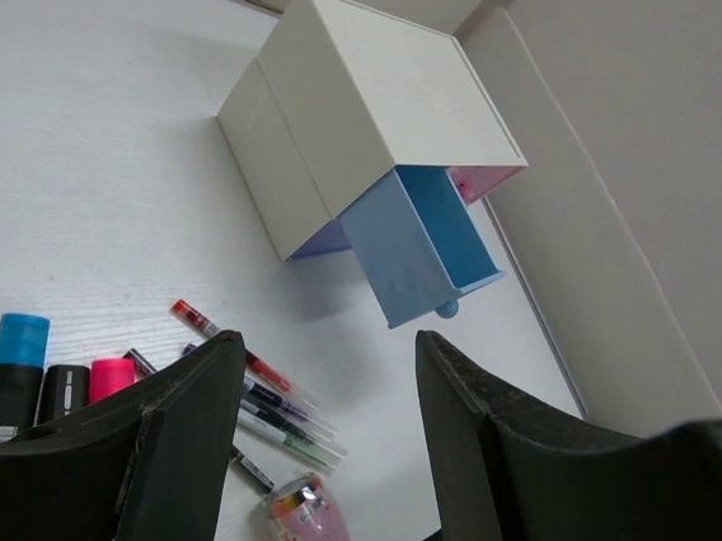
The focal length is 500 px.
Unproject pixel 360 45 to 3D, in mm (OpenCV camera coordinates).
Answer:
(-1, -182, 406)

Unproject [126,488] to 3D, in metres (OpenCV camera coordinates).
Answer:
(-0.034, 0.031, 0.069)

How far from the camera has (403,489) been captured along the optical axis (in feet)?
1.41

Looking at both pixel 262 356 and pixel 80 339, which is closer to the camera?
pixel 80 339

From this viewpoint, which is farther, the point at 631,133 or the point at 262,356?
the point at 631,133

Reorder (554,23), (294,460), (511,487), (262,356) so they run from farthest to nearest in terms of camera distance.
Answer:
(554,23), (262,356), (294,460), (511,487)

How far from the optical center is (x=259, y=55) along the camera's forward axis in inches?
17.19

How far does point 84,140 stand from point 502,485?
1.381ft

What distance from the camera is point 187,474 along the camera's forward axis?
9.4 centimetres

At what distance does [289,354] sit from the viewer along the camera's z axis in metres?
0.42

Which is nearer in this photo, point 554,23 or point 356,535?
point 356,535

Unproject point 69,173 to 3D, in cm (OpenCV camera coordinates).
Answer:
(-21.9, -7.3, 36.7)

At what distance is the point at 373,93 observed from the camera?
15.10 inches

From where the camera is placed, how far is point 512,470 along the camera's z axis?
0.06 m

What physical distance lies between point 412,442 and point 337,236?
0.20 m

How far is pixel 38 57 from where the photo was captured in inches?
15.59

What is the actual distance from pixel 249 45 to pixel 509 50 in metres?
0.45

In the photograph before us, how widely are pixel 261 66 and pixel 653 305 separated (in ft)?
1.96

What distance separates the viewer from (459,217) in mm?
414

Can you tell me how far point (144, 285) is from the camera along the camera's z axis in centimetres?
36.4

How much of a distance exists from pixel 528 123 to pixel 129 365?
2.320 feet

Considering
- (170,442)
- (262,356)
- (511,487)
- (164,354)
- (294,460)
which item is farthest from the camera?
(262,356)

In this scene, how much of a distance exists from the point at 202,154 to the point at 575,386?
60.2 centimetres
